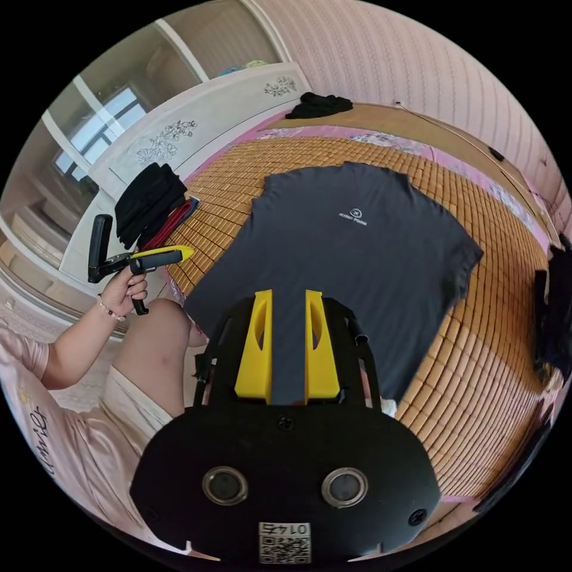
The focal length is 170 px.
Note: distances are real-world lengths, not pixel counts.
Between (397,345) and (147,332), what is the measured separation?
1.697 ft

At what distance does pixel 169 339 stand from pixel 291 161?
675mm

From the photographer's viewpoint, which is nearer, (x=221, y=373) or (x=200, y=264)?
(x=221, y=373)

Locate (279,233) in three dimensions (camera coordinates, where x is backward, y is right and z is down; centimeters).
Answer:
(-36.4, -1.7, -13.1)

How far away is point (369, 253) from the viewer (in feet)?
0.950

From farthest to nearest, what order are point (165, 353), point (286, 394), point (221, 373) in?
point (165, 353), point (286, 394), point (221, 373)

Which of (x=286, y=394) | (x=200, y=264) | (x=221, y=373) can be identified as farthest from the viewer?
(x=200, y=264)

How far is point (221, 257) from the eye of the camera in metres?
0.381

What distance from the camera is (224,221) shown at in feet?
1.459

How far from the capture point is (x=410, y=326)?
22.0 centimetres

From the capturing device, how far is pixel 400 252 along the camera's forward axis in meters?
0.274

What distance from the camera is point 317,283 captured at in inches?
11.50

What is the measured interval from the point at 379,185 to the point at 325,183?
150mm

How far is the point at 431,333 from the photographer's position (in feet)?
0.664

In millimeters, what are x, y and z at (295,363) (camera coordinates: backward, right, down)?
(-248, 13, 114)

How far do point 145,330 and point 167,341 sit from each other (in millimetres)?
66

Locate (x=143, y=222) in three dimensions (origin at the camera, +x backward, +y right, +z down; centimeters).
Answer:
(-41.2, -48.3, -23.1)

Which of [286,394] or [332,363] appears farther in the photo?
[286,394]

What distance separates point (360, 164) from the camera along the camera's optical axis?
0.399m

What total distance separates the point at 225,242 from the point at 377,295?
0.371 metres

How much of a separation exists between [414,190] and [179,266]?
0.700 m

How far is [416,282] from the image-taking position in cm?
24.3

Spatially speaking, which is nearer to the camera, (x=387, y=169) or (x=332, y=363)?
(x=332, y=363)
